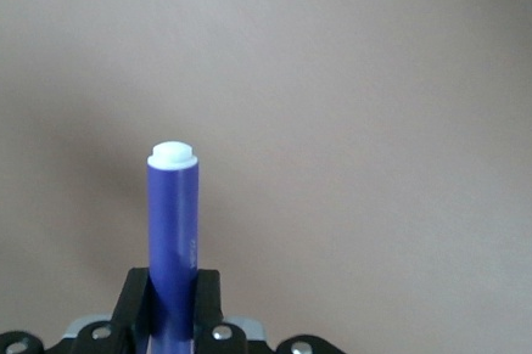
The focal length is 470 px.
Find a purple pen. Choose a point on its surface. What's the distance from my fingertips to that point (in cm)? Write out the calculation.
Where the fingertips would meet: pixel (172, 299), depth ≈ 16.4 cm
Purple pen: pixel (172, 164), depth ≈ 14.0 cm
Ahead = object depth − fingertip depth = 14.0 − 16.4 = -2.4 cm
Right of the fingertips ≈ 0.1 cm
Down from the fingertips ≈ -4.9 cm
Total distance = √(ahead² + right² + down²) = √((-2.4)² + 0.1² + (-4.9)²) = 5.5 cm
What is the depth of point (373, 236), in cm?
41.3
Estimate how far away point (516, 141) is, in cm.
41.1
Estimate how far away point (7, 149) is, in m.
0.370
